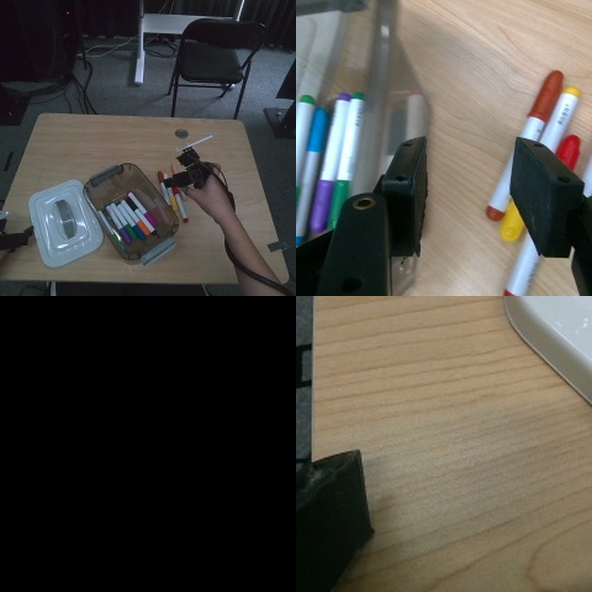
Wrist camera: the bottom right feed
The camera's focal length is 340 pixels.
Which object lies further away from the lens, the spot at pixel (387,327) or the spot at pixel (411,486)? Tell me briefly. The spot at pixel (387,327), by depth.
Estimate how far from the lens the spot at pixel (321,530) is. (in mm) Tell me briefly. The spot at pixel (321,530) sits about 73 mm away.
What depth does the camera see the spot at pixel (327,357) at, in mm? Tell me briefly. It's 135 mm away.
